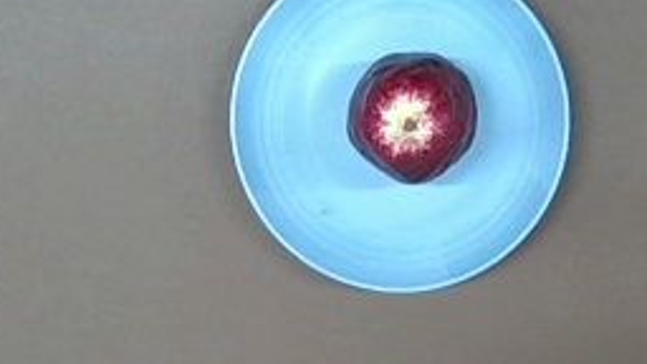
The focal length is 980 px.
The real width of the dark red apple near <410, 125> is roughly 2.6 inches.
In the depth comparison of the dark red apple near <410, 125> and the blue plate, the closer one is the dark red apple.
